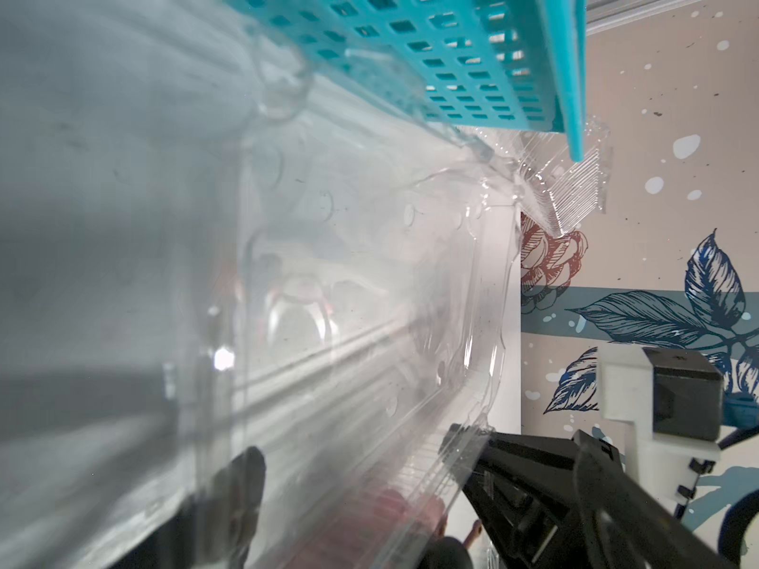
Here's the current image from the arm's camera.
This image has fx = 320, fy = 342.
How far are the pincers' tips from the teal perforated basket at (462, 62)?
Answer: 122 millimetres
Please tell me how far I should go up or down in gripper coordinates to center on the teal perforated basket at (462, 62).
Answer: up: 100 millimetres
